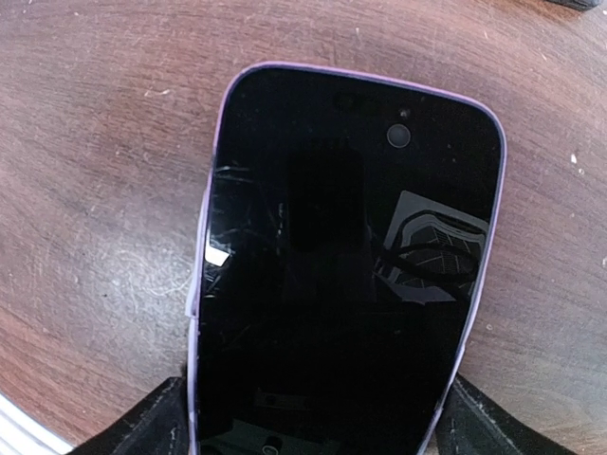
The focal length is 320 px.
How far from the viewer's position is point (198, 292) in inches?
3.25

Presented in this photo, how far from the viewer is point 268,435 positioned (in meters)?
0.085

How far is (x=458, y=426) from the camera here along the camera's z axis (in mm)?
76

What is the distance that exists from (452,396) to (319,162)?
3.13 inches

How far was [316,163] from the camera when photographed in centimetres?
7.9

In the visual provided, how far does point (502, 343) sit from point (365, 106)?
3.54 inches

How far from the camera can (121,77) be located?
89 millimetres

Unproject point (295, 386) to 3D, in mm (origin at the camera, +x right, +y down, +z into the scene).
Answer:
(-4, 46, 84)

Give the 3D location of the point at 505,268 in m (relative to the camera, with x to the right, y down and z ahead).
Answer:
(0.064, 0.014, 0.091)

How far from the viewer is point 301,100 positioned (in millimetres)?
77

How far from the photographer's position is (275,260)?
82mm

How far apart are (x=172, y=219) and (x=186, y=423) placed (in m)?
0.067

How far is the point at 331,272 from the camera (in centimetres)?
8.2

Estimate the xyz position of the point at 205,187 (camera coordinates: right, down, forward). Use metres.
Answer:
(-0.030, -0.011, 0.091)

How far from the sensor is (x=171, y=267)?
9.2 cm

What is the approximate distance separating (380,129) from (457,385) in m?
0.077

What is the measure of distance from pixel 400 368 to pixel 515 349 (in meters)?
0.048

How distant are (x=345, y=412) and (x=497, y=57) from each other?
0.413 feet
